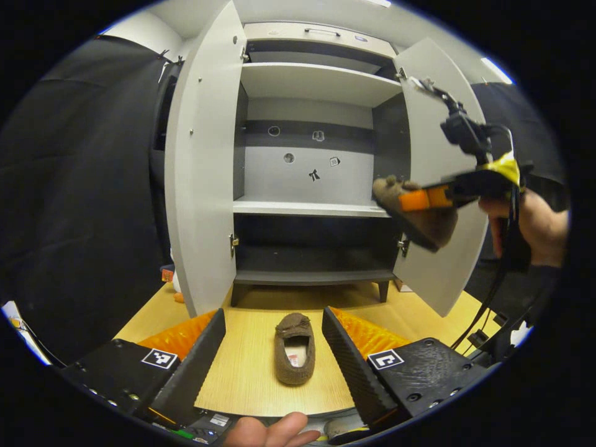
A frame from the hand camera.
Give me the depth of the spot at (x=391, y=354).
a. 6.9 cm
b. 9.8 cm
a
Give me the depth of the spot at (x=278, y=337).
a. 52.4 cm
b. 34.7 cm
b
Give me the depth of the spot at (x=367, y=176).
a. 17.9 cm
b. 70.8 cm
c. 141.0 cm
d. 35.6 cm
b
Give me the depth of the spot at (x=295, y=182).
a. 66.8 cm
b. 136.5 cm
a
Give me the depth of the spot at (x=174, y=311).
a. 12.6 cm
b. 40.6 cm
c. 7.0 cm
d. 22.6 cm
b
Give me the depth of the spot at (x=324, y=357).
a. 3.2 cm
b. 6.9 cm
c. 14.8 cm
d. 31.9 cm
d
